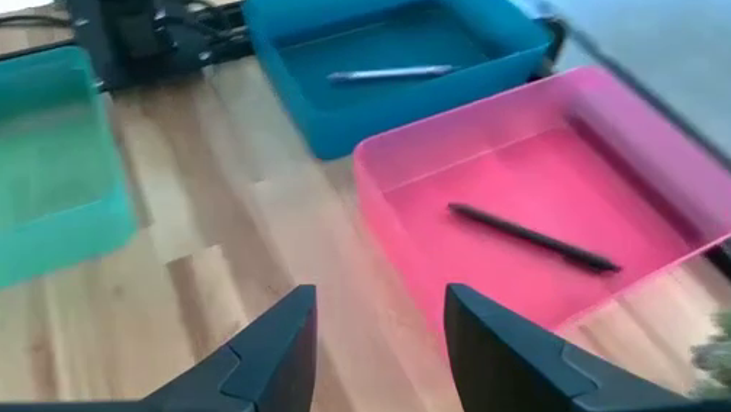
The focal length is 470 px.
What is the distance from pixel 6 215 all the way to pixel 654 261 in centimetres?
54.4

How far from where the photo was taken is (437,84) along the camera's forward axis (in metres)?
0.429

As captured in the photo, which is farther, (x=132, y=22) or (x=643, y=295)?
(x=132, y=22)

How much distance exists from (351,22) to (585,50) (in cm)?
184.4

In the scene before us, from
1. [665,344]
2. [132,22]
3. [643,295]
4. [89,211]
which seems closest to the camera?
[89,211]

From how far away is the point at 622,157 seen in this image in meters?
0.451

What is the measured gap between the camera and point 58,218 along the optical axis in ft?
1.017

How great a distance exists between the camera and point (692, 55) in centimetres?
207.7

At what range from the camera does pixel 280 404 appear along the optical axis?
0.215 feet

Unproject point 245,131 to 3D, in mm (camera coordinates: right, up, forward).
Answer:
(-118, 73, 457)

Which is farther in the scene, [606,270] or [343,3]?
[343,3]

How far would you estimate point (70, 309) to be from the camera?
335 mm

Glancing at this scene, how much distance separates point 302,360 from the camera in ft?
0.261

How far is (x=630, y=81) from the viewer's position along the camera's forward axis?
6.383 ft

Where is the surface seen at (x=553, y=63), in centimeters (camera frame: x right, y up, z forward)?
(21.2, 16.1, 54.6)

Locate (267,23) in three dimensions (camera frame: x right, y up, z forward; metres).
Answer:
(-0.105, 0.193, 0.500)

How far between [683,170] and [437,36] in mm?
293

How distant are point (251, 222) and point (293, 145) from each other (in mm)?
95

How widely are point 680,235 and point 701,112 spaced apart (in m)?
1.798

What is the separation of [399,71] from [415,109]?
0.090 meters

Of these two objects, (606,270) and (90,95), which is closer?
(606,270)

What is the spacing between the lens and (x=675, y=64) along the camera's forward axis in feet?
6.670

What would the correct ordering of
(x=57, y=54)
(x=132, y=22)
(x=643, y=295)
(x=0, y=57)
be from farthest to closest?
(x=0, y=57) > (x=132, y=22) > (x=57, y=54) > (x=643, y=295)
